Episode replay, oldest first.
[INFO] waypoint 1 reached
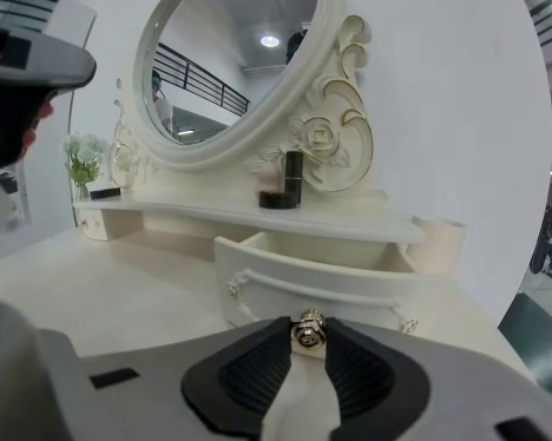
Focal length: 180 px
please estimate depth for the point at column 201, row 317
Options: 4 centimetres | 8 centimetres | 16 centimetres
16 centimetres
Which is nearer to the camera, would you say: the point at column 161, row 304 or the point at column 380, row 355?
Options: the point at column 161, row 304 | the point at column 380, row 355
the point at column 380, row 355
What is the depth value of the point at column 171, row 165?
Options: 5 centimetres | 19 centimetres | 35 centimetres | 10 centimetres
35 centimetres
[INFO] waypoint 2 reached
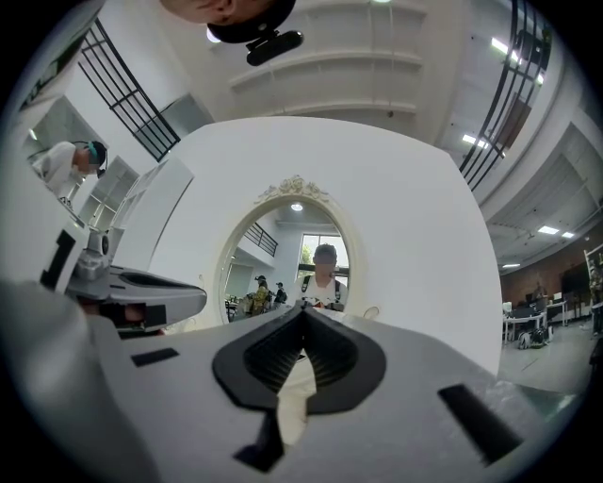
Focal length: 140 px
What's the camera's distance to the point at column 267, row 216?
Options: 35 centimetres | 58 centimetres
58 centimetres
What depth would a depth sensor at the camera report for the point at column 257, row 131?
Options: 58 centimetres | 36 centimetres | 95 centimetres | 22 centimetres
95 centimetres
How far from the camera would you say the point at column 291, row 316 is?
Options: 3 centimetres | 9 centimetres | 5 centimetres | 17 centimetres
9 centimetres
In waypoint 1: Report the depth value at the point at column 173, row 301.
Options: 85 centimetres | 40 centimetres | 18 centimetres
18 centimetres
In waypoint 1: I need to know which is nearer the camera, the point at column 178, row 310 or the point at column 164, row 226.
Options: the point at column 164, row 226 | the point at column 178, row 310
the point at column 178, row 310
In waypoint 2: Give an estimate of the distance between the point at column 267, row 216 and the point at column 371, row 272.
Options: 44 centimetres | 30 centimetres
44 centimetres
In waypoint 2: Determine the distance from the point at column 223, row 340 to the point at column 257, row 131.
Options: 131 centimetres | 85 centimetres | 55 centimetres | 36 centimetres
131 centimetres
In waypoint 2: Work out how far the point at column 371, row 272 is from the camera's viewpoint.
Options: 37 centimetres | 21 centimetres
37 centimetres
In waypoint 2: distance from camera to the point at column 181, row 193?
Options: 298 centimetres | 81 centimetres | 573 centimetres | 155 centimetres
81 centimetres
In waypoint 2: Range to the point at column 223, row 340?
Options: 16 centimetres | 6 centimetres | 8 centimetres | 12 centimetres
6 centimetres
